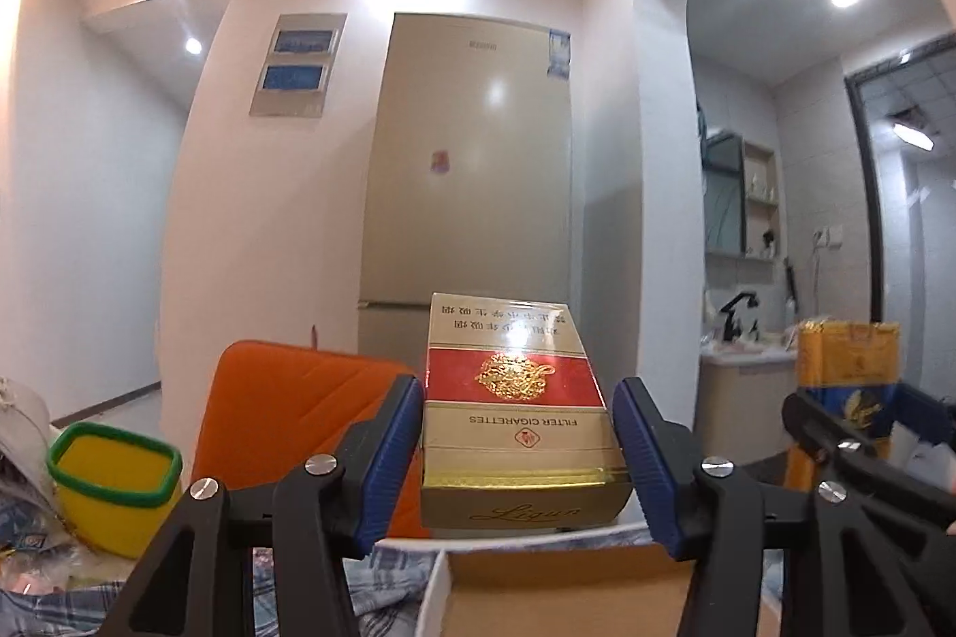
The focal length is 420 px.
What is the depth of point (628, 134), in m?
1.30
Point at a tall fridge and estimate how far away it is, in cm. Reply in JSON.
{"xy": [472, 162], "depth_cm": 100.6}
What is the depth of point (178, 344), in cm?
121.5
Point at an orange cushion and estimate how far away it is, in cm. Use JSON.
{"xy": [292, 407], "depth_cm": 46.3}
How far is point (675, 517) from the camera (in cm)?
6.6
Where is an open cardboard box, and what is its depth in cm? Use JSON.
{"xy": [558, 625], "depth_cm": 23.6}
